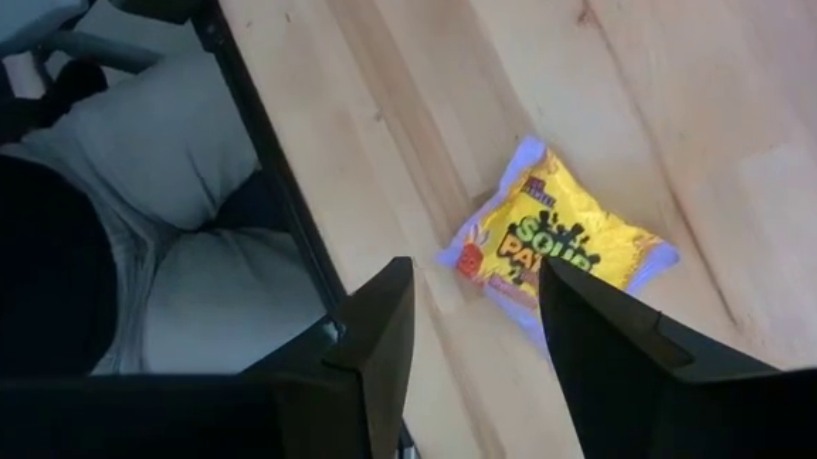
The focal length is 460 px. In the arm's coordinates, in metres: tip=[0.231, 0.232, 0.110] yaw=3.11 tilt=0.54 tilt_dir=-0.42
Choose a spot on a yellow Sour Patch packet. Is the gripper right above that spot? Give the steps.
Yellow Sour Patch packet: pixel (562, 240)
Spot straight below the gripper: (580, 218)
Gap right in the picture ≈ -0.007 m
Gap up in the picture ≈ -0.010 m
Picture right, in the arm's axes = (cos(yaw), sin(yaw)) = (cos(3.11), sin(3.11)) = (-1.000, 0.032)
Picture up, in the arm's axes = (-sin(yaw), cos(yaw)) = (-0.032, -1.000)
Move = gap right × picture right + gap up × picture up = -0.007 × (-1.000, 0.032) + (-0.010) × (-0.032, -1.000) = (0.007, 0.010) m
Goal = tip + move = (0.231, 0.232) + (0.007, 0.010) = (0.238, 0.242) m
Length of the move = √(0.007² + 0.010²) = 0.012 m
Lined up (within 0.02 m)? 0.012 < 0.02, so yes
